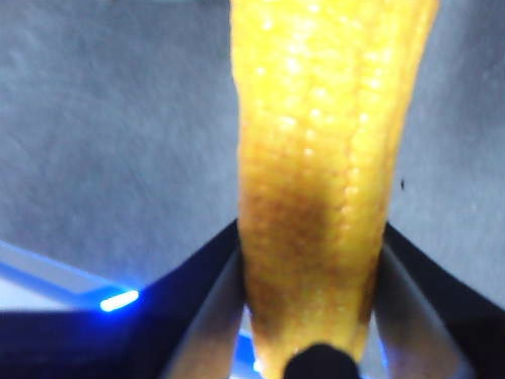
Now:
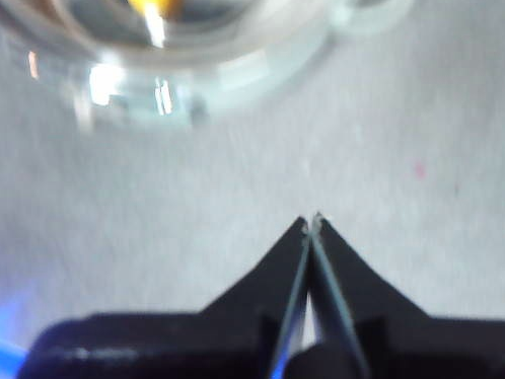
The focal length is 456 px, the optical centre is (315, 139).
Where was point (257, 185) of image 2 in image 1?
hidden
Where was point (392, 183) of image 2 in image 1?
[493, 47]
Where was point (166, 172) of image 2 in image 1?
[223, 75]
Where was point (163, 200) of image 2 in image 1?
[224, 105]
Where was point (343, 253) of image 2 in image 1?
on the gripper
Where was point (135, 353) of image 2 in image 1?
on the gripper
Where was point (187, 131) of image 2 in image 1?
hidden
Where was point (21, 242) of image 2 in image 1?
[96, 165]
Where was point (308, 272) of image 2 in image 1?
on the gripper
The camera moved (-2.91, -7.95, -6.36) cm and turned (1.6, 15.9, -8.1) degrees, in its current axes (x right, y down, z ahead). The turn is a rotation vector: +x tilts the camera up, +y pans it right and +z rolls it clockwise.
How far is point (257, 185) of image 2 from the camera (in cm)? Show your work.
Match in image 1: hidden, so can't triangulate
Estimated depth ≈ 37.5 cm
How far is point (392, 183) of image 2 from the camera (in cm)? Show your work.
Match in image 1: (493, 47)
Lens distortion: small
Without the rotation = (493, 47) rotated by (-1.6, -15.9, 8.1) degrees = (367, 81)
Shift in y = 81 - 183 = -102 px
Pixels from centre = 81 - 139 = -58 px
Depth = (focal length × move down - pixels from centre × move ahead) / shift = (456 × (-7.95) - (-58) × (-6.36)) / (-102) = (-3625.2 - 368.88) / (-102) = -3994.08 / (-102) = 39.2 cm
